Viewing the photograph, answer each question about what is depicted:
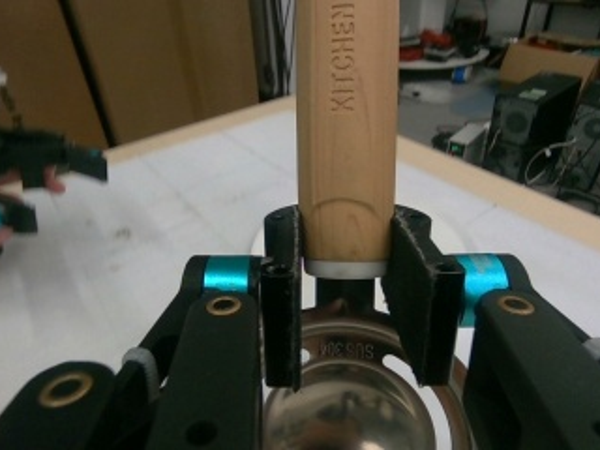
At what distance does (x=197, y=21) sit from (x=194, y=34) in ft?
0.19

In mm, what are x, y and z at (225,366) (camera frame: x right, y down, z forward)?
(-9, 18, 52)

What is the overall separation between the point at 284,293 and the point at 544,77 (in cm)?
193.1

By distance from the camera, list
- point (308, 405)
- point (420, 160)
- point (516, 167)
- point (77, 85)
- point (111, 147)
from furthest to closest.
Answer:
point (111, 147)
point (77, 85)
point (516, 167)
point (420, 160)
point (308, 405)

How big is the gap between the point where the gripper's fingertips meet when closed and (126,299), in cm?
29.6

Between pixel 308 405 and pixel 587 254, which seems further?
pixel 587 254

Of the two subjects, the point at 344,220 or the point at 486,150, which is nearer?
the point at 344,220

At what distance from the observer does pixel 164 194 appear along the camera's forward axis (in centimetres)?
49.8

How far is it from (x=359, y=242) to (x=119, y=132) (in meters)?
1.96

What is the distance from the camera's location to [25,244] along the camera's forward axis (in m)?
0.43

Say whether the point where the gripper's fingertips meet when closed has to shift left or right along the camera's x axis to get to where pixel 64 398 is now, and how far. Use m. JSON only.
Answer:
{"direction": "left", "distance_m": 0.038}

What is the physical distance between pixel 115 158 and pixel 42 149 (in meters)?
0.29

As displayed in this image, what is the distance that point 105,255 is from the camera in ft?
1.33

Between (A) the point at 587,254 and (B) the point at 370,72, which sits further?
(A) the point at 587,254

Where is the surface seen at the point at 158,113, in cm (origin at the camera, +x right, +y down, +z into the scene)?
(-65.9, -52.0, 189.6)

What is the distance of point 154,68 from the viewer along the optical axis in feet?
5.90

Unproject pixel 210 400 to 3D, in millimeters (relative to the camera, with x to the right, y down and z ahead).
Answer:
(-10, 20, 46)

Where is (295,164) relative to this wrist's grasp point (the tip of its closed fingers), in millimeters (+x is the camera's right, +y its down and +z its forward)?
(-15, -87, 430)

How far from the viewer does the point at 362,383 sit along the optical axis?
8.5 cm

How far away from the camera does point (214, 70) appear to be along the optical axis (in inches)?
77.74

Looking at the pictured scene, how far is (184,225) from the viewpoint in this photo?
1.441ft

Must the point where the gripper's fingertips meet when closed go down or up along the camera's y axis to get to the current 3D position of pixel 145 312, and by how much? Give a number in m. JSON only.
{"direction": "down", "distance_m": 0.067}

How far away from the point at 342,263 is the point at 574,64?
98.50 inches

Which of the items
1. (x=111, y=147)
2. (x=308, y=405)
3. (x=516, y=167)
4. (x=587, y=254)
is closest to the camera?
(x=308, y=405)

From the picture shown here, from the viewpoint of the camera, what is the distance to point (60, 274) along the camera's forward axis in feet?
1.27

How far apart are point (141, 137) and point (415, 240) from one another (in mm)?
2008

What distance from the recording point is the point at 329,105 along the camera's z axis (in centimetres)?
9.2
